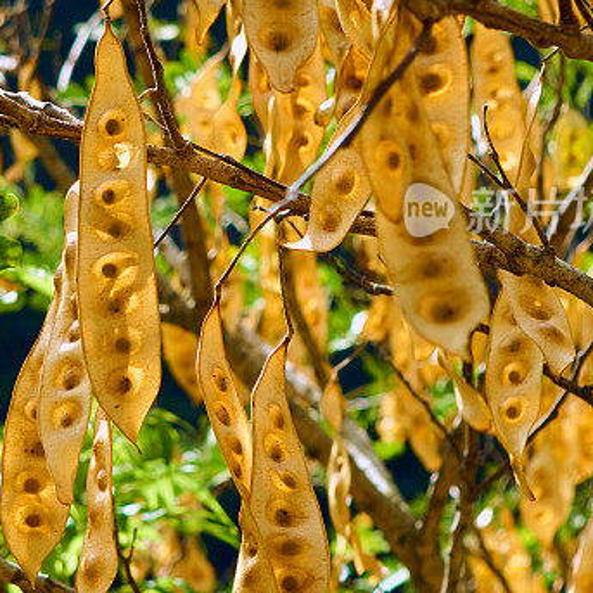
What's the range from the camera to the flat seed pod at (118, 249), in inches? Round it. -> 32
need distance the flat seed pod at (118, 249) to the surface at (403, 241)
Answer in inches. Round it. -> 6
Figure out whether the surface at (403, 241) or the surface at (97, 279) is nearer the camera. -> surface at (403, 241)
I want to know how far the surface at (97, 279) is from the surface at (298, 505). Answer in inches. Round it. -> 5
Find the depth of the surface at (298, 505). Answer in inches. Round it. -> 34
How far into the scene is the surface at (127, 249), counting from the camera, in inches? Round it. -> 32
